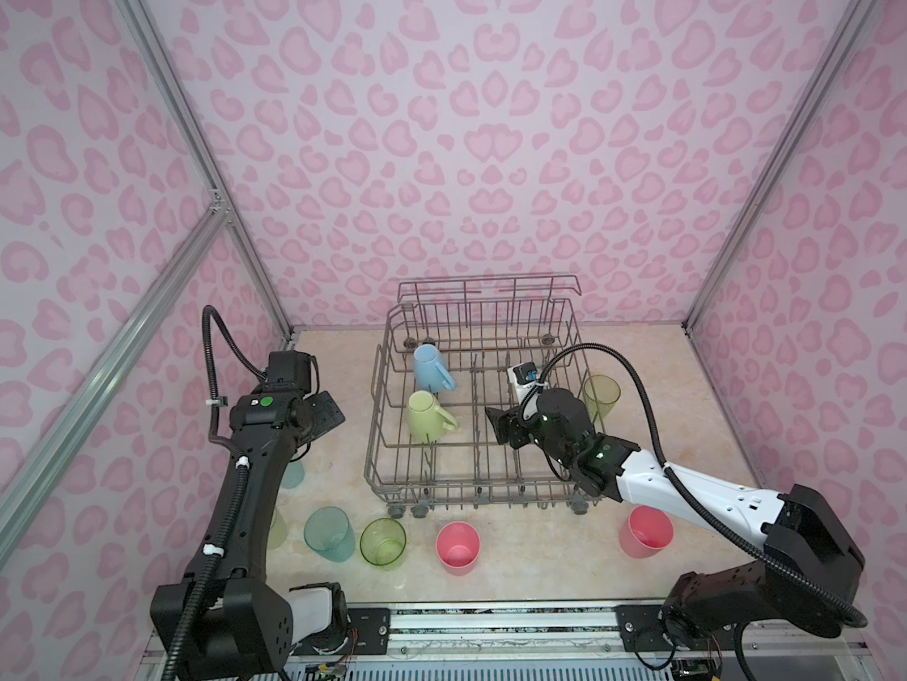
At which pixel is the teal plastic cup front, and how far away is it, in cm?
(330, 533), 77.7 cm
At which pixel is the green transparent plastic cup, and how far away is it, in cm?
(383, 541), 84.5 cm
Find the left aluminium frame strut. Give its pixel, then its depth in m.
(50, 449), 0.544 m
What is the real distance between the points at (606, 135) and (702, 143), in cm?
20.4
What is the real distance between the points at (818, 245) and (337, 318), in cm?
114.0
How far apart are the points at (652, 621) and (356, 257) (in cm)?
101.0
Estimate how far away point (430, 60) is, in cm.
78.1
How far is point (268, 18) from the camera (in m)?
0.73
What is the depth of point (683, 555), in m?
0.84
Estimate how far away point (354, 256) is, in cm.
109.0
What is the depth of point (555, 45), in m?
0.77
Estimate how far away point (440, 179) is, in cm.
94.6
